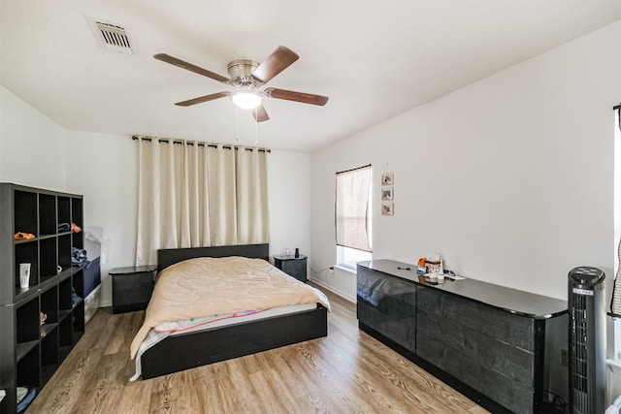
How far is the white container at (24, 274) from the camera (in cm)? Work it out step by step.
Edge pixels: (25, 262), (25, 289)
True size ≈ 20.9 cm
Size in the image = 289 - 262 = 27 px
Focal length ≈ 280 px
Depth = focal length · true size / size in the image = 280 · 20.9 / 27 = 216.7 cm
